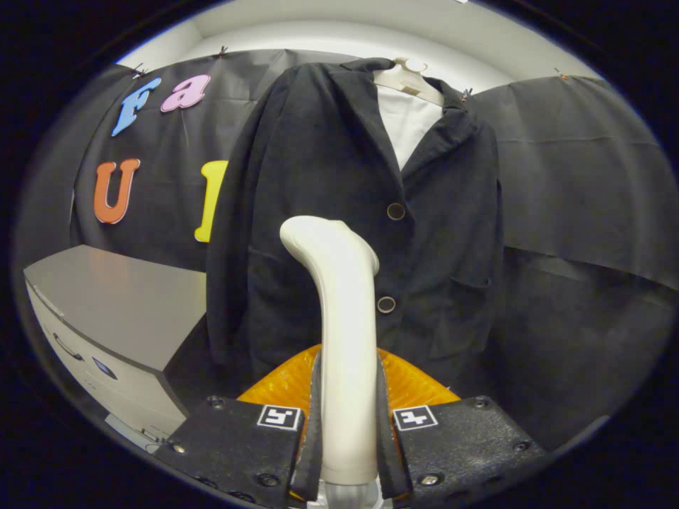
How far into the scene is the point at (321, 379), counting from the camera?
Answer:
~9.7 cm
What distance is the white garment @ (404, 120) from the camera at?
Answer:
~25.5 cm
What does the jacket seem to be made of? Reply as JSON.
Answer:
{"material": "fabric"}
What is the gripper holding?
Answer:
A white handheld device with an angled head
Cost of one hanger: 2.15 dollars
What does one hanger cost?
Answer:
One hanger costs 2.15 dollars.
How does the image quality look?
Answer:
Fisheye view, slightly soft
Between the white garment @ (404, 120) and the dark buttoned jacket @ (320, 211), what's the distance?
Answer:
~19.6 cm
